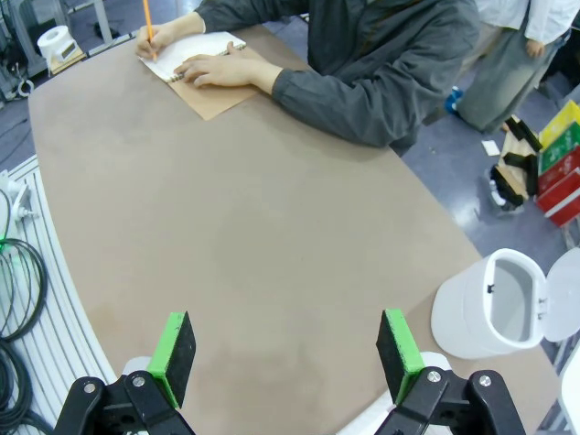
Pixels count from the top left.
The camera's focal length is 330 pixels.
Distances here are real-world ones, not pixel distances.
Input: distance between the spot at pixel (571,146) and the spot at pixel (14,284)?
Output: 279.0 centimetres.
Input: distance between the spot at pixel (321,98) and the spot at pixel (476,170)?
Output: 169.1 centimetres.
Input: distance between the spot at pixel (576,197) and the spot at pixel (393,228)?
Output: 187.6 centimetres.
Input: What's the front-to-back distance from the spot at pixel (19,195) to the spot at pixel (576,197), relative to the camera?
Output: 91.9 centimetres.
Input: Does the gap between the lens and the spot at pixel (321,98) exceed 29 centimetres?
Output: Yes.
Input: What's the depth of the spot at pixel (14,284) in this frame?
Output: 52.1 centimetres.
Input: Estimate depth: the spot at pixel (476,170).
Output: 182.5 centimetres.
